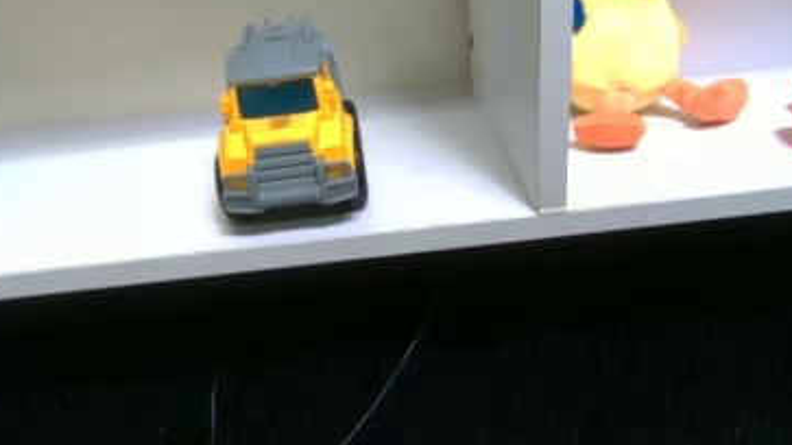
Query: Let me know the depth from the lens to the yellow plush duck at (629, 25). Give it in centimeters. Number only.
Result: 34.1
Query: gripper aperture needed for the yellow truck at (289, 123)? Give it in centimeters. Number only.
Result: 5.4
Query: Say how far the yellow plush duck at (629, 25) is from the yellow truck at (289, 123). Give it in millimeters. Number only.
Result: 176
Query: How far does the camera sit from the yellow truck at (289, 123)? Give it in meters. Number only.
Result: 0.285
